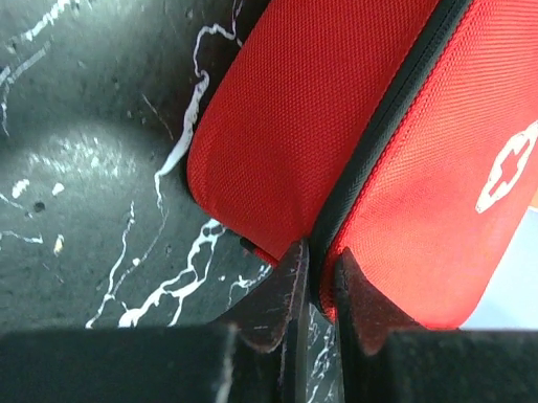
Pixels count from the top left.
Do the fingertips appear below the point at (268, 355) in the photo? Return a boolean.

False

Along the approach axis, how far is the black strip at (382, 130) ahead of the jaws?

0.7 in

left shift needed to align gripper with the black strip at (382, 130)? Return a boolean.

False

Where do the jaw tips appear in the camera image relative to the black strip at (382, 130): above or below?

Below

